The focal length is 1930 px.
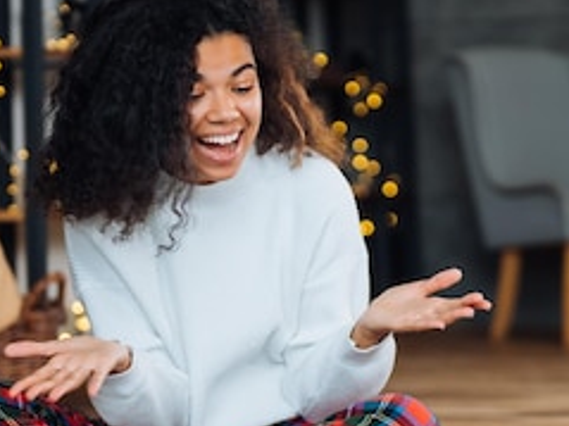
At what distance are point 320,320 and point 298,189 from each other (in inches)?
6.8

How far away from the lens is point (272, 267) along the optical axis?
7.80 ft

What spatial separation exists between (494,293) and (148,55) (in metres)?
4.05

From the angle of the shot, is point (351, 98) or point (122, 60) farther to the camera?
point (351, 98)

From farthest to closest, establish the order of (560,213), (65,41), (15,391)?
(560,213)
(65,41)
(15,391)

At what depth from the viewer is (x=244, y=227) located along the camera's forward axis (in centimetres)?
239

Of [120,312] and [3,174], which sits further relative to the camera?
[3,174]

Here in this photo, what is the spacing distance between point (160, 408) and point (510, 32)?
4.08 m

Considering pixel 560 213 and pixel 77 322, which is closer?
pixel 77 322

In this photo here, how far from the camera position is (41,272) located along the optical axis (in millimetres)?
4170

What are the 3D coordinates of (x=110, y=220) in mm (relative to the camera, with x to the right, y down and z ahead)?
(-213, 9, 2370)

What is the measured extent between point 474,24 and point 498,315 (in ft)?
3.35

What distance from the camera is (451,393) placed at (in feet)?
14.6

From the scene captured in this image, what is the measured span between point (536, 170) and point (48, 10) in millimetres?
1856

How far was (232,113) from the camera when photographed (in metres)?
2.31

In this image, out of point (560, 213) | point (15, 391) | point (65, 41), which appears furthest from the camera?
point (560, 213)

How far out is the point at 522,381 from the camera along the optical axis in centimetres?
468

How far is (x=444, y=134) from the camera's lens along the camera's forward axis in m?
6.35

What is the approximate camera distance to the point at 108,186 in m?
2.34

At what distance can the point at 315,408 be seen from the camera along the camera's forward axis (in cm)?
234

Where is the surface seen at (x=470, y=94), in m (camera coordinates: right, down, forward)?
(0.55, -0.35, 5.70)

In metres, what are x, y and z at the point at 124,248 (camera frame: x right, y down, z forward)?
(-0.20, 0.04, 2.39)

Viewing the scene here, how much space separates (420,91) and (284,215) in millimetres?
4028
